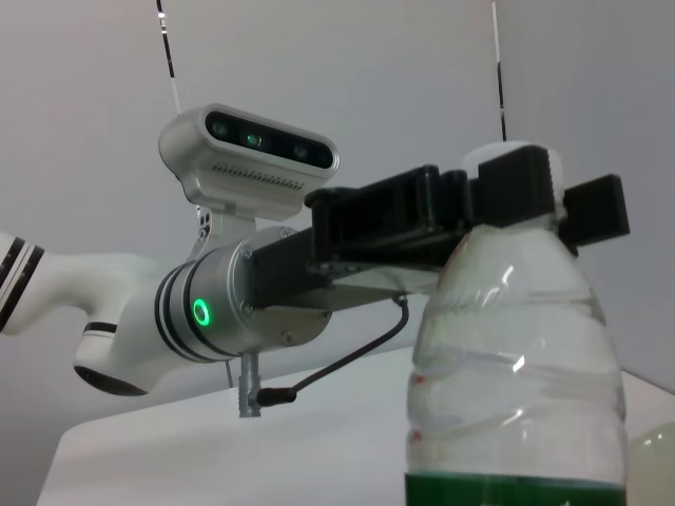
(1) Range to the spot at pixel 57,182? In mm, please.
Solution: 720 millimetres.
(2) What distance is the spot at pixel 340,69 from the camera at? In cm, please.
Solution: 77.7 centimetres.
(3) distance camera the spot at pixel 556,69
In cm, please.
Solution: 71.0 centimetres.
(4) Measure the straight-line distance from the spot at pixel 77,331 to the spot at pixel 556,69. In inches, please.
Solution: 24.5 inches.
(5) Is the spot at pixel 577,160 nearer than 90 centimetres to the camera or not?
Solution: Yep.
